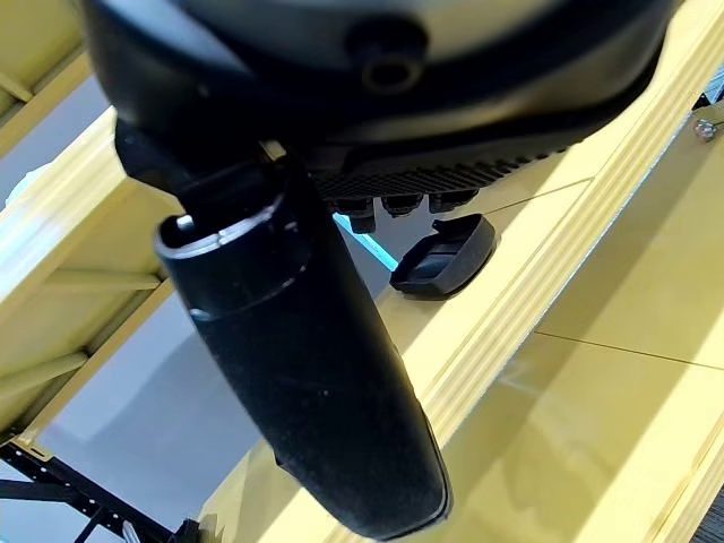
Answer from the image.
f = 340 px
The surface at [422, 511] lies at roughly 8.6 centimetres from the camera.
Looking through the camera, the surface at [197, 33] is about 4.3 centimetres away.
In the depth comparison of the surface at [459, 37] and the surface at [325, 463], the closer one is the surface at [459, 37].
The surface at [261, 364] appears at a camera distance of 6.2 centimetres.
The camera depth at the surface at [345, 277] is 6.4 centimetres.
